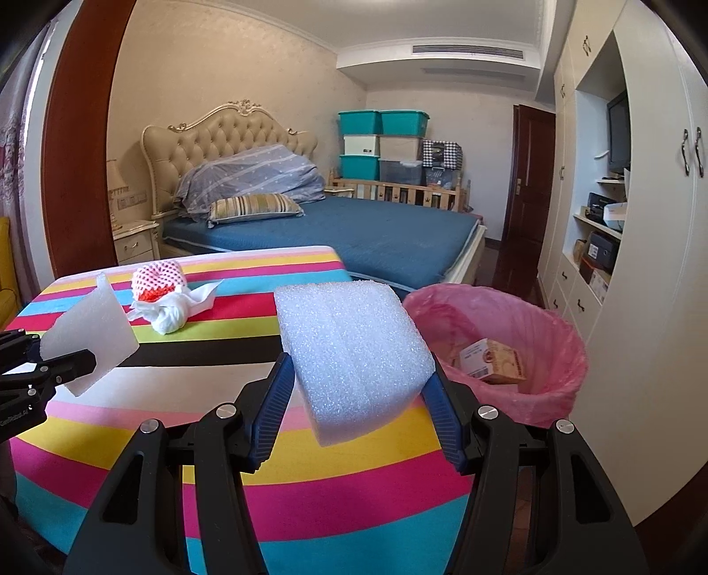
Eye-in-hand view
Input: Is the foam block at [354, 350] or is the pink-lined bin at [544, 327] the farther one from the camera?
Output: The farther one is the pink-lined bin.
Input: Can you tell how far the spot at [216, 384] is from the camera? No need to be exact.
Output: About 0.2 meters.
Input: From the camera's viewpoint, is the spot at [287, 460] closer in than the spot at [379, 59]?
Output: Yes.
Input: Say the depth of the spot at [337, 113]. No need to be exact.
Output: It's roughly 3.2 meters from the lens.
Input: How far is the spot at [457, 151] from me, looking through this camera? No need to be exact.
Output: It's 2.7 meters away.
Input: Find the depth of the spot at [391, 169]. No need to be exact.
Output: The spot at [391, 169] sits about 3.2 meters away.
Input: Say whether the spot at [135, 227] is located less than 2.6 meters from the camera that shot this.
Output: Yes.
